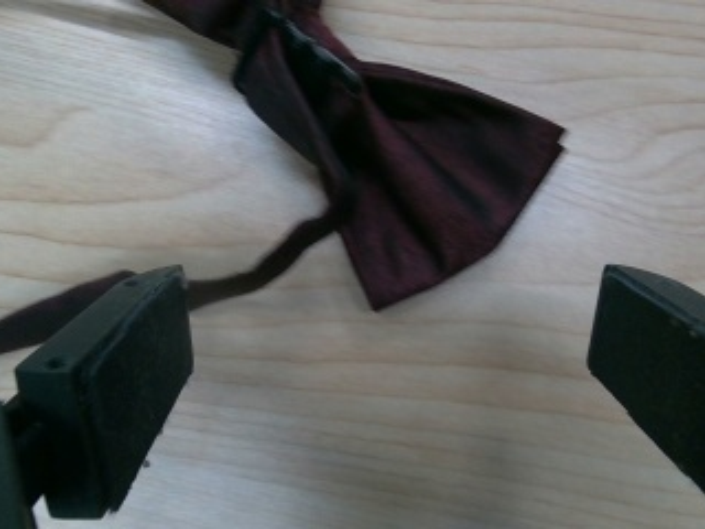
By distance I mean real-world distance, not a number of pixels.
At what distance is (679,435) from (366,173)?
7.8 cm

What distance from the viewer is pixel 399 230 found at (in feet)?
0.379

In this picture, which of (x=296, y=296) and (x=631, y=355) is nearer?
(x=631, y=355)

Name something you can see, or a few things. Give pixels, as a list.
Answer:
- bow tie [404,155]

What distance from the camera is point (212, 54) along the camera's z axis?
0.410 feet

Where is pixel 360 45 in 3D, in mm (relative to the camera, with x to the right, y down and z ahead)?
(2, -57, 124)

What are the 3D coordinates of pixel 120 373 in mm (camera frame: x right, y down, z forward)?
(-33, 16, 68)

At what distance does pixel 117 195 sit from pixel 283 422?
7.4 cm

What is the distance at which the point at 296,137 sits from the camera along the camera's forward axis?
4.03 inches

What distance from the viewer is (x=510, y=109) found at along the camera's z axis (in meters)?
0.105

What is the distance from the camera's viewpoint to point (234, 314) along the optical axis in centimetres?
12.5

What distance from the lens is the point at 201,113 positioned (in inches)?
4.93

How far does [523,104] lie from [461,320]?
0.058 metres

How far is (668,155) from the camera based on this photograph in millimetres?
122

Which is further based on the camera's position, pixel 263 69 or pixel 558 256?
pixel 558 256

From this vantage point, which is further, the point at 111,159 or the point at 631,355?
the point at 111,159

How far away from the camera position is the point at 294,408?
12.5cm

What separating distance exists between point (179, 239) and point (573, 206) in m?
0.103
